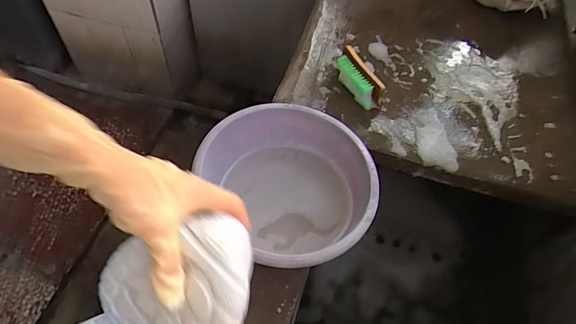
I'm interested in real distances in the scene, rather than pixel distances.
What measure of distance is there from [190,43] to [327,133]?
1110mm

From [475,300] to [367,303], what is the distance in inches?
8.93

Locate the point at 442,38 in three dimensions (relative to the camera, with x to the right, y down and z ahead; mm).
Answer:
(323, -258, 870)

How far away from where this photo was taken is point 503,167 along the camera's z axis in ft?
2.25

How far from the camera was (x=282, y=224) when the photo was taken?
638 mm

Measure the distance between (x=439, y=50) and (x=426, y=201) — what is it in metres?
0.34

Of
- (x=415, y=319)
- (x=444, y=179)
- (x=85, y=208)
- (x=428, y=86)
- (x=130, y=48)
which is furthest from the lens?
(x=130, y=48)

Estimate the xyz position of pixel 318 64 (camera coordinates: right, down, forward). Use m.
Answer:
(0.056, -0.183, 0.781)

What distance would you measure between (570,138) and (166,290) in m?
0.71

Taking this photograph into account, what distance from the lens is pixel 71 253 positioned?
1.25 meters

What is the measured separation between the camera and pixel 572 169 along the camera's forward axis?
0.68m

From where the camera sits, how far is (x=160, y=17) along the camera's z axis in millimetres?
1336

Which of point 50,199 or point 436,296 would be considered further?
point 50,199

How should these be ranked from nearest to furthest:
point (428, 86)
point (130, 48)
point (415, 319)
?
point (428, 86), point (415, 319), point (130, 48)

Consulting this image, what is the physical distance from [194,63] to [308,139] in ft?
3.63

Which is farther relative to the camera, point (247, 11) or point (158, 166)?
point (247, 11)

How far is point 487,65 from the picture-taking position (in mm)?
829

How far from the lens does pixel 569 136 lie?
0.72 metres

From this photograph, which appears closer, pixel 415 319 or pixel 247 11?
pixel 415 319

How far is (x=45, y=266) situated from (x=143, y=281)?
1074 millimetres

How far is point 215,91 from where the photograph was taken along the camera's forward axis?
1.84 m

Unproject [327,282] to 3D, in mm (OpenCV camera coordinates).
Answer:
(85, 261, 900)

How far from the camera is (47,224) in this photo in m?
1.30
